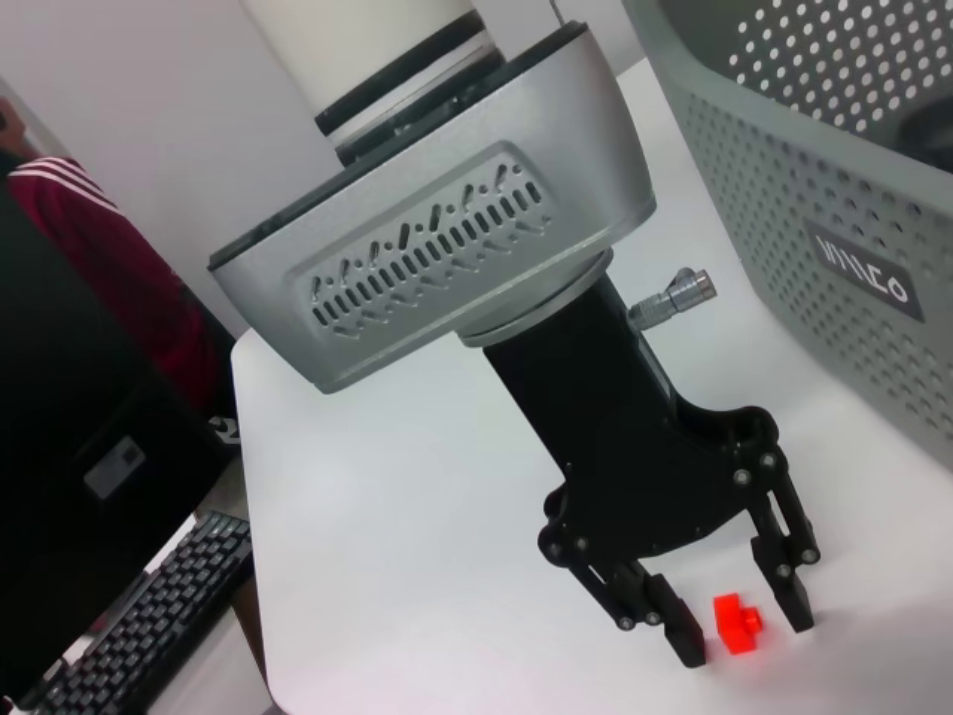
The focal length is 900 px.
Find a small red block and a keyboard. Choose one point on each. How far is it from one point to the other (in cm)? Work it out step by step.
Small red block: pixel (737, 623), depth ≈ 31.7 cm
Keyboard: pixel (136, 642), depth ≈ 82.9 cm
Offset in the image plane ≈ 43.8 cm
Depth offset = 82.9 - 31.7 = 51.2 cm
Total distance = sqrt(offset in the image plane^2 + depth offset^2) = sqrt(43.8^2 + 51.2^2) = 67.4 cm
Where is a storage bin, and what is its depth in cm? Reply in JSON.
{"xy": [834, 179], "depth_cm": 26.8}
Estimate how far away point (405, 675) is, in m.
0.399
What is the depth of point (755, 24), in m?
0.423
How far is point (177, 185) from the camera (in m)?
0.730
